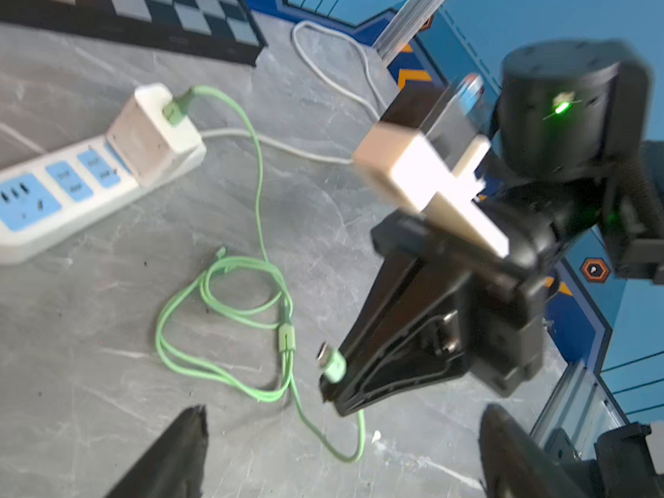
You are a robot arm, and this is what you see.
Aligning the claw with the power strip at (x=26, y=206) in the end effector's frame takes 214mm to the left and 33mm down.
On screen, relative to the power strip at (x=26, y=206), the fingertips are lower.
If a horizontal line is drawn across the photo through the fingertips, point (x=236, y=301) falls above it.
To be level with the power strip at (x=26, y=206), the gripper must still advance 174mm.
